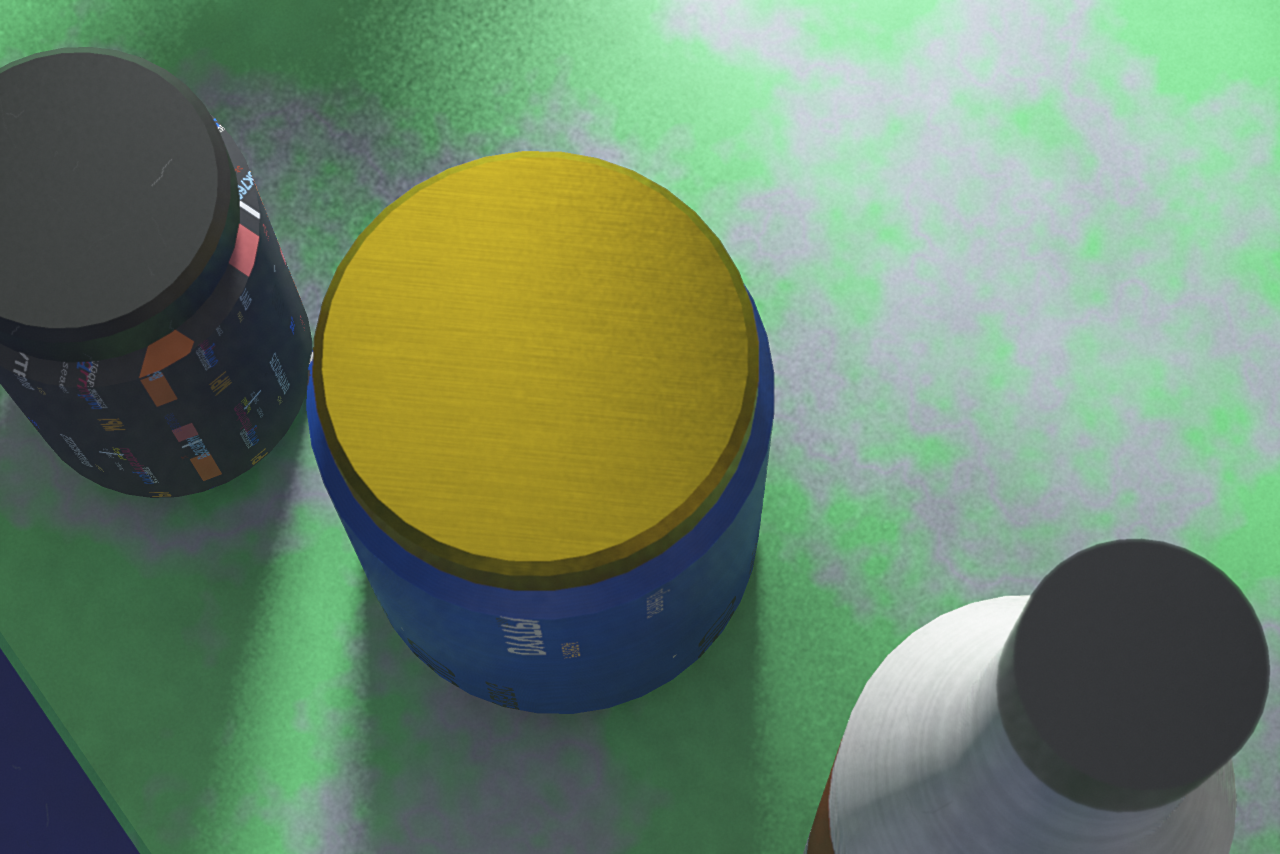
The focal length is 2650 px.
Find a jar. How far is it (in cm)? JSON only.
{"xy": [545, 427], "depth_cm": 44.4}
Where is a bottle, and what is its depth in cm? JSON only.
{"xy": [1059, 718], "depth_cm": 30.9}
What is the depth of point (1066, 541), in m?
0.553
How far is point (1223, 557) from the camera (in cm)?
55.2
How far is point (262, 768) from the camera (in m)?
0.541
